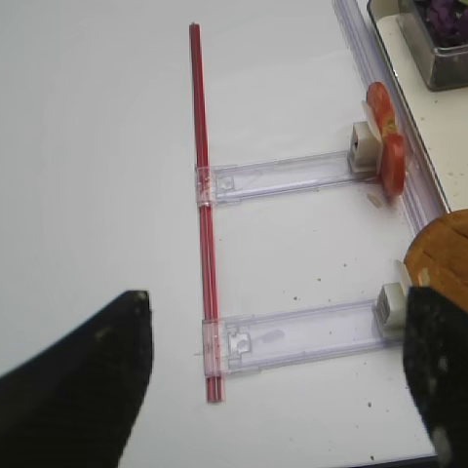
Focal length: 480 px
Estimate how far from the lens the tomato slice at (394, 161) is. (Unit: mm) Depth: 345 millimeters.
